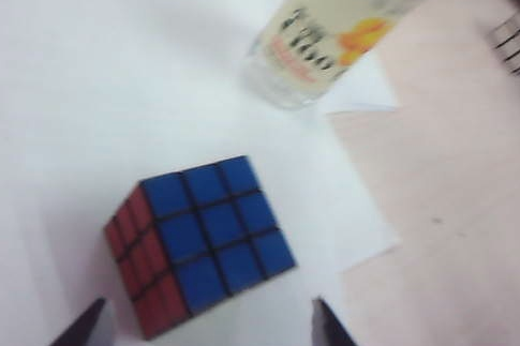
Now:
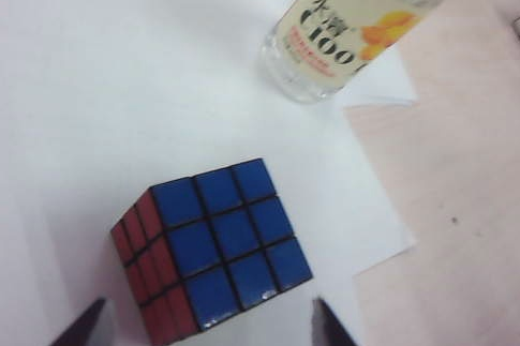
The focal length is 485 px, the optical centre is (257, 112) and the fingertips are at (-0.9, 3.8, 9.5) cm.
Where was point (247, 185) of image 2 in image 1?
[233, 179]
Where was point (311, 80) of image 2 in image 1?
[294, 87]
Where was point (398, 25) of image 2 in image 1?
[373, 31]
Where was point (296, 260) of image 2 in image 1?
[280, 250]
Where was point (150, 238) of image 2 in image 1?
[141, 229]
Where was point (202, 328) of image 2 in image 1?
[192, 313]
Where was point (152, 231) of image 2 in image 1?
[143, 223]
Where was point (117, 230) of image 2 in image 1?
[109, 227]
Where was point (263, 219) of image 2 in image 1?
[248, 211]
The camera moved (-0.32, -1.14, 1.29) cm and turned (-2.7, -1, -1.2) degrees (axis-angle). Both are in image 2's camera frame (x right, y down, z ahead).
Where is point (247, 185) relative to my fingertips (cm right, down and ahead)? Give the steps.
Same point in image 1: (233, 179)
Lens distortion: small
Without the rotation = (233, 179) rotated by (2.7, 1, 1.2) degrees = (240, 155)
Disparity in y = 155 − 185 = -30 px
Pixels from centre = 155 − 112 = 43 px
Depth = (focal length × move down − pixels from centre × move ahead) ÷ disparity = (485 × (-1.14) − 43 × 1.29) ÷ (-30) = (-552.9 − 55.47) ÷ (-30) = -608.37 ÷ (-30) = 20.3 cm
Right of the camera = (x − centre x) × depth ÷ focal length = (247 − 257) × 20.3 ÷ 485 = -0.4 cm
Down from the camera = (y − centre y) × depth ÷ focal length = (185 − 112) × 20.3 ÷ 485 = 3.1 cm
From the fingertips = (right, down, depth) − fingertips = (-0.4, 3.1, 20.3) − (-0.9, 3.8, 9.5) = (0.5, -0.7, 10.8) cm
Would the fingertips close on that exact spot? no
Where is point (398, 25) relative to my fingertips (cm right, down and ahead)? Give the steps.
Same point in image 1: (373, 31)
Lens distortion: small, but the point shifts too little to triangulate reliably
Depth by eye ≈ 26.7 cm
Right of the camera = (x − centre x) × depth ÷ focal length = (398 − 257) × 26.7 ÷ 485 = 7.8 cm
Down from the camera = (y − centre y) × depth ÷ focal length = (25 − 112) × 26.7 ÷ 485 = -4.8 cm
From the fingertips = (right, down, depth) − fingertips = (7.8, -4.8, 26.7) − (-0.9, 3.8, 9.5) = (8.7, -8.6, 17.2) cm
Would the fingertips close on that exact spot? no
